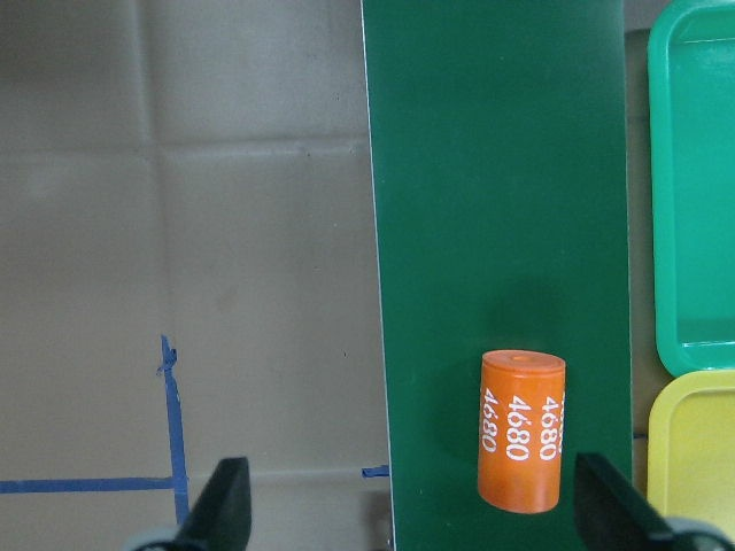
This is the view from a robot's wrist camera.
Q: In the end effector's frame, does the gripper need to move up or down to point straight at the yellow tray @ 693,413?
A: It's down in the gripper's frame.
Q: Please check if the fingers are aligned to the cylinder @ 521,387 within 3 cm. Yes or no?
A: no
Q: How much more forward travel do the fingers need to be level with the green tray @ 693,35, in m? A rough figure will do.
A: About 0.22 m.
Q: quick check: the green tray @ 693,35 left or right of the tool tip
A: I'd say right.
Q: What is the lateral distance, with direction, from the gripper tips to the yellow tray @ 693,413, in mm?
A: About 227 mm to the right, I think.
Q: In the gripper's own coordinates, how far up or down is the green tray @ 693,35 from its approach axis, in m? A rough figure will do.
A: The gripper should go 0.20 m up.
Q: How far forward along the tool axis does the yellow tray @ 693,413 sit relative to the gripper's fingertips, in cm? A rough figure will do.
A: Estimated 23 cm.
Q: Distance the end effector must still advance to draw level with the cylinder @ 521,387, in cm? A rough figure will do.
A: It's 11 cm.
